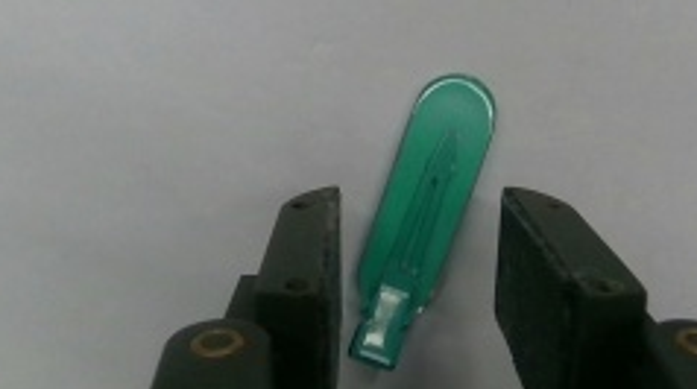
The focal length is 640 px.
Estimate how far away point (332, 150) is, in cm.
11.8
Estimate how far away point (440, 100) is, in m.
0.12
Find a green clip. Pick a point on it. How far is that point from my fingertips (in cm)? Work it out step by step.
Where the fingertips would meet: pixel (421, 244), depth ≈ 11.2 cm
Green clip: pixel (446, 136), depth ≈ 11.6 cm
Ahead = object depth − fingertip depth = 11.6 − 11.2 = 0.4 cm
Right of the fingertips ≈ 0.5 cm
Down from the fingertips ≈ -1.9 cm
Distance = √(ahead² + right² + down²) = √(0.4² + 0.5² + (-1.9)²) = 2.0 cm
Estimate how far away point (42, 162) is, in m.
0.12
